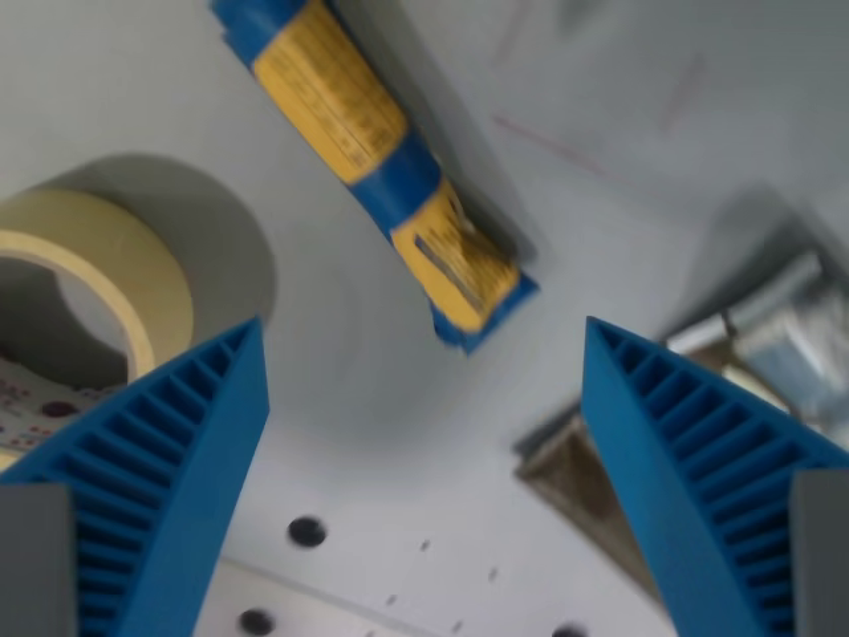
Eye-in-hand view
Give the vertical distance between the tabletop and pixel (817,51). It's 0.0 inches up.
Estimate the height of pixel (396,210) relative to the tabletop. Its height is 1.3 inches.
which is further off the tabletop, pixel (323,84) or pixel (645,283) Pixel (323,84) is higher.
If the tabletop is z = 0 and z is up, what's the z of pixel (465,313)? Its height is 1.2 inches.
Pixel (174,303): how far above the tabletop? It's 0.7 inches up.
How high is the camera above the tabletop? The camera is at 11.8 inches.
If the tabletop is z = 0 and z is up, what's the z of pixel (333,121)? It's 1.3 inches up.
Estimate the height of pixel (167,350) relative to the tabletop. It's 1.3 inches up.
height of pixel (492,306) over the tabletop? Its height is 1.1 inches.
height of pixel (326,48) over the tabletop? It's 1.2 inches up.
